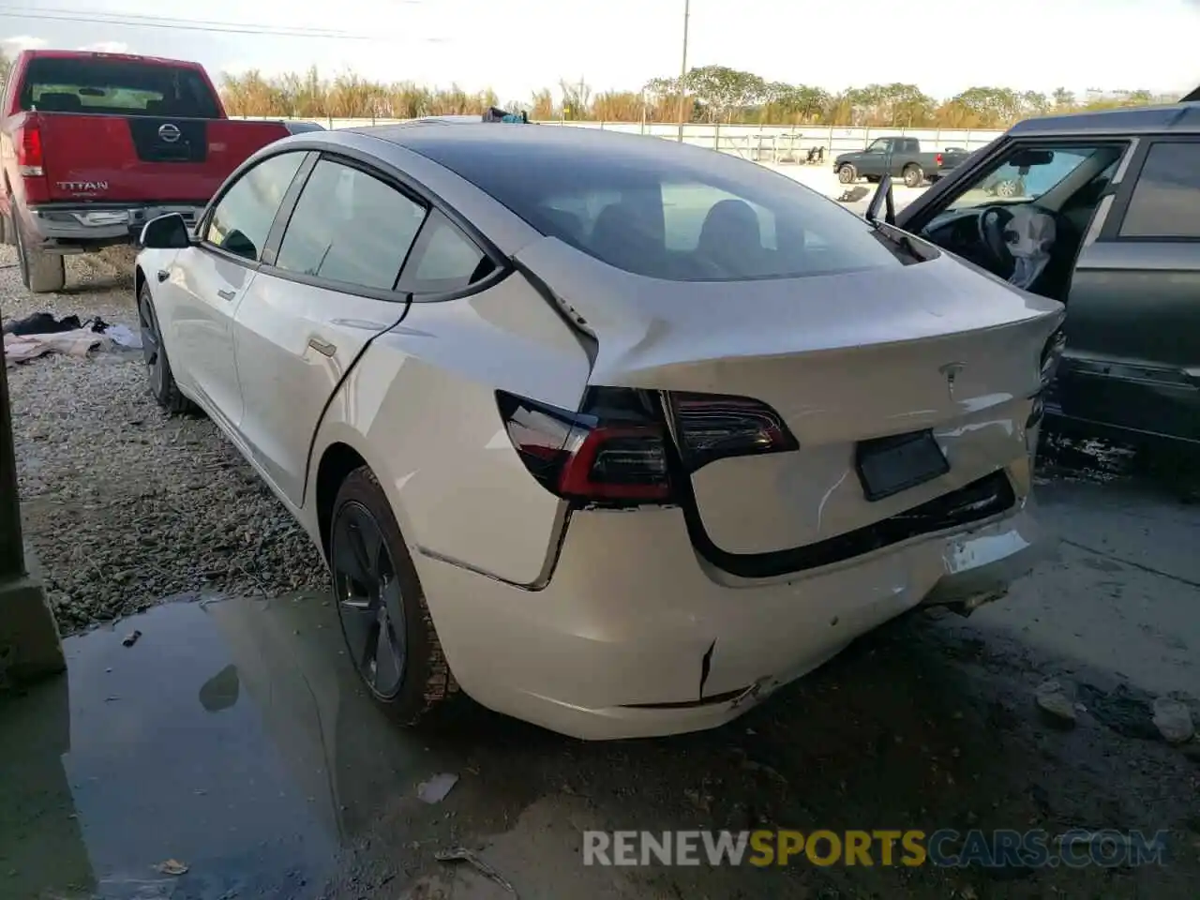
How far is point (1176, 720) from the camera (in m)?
2.660
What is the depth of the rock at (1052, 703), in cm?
272.3
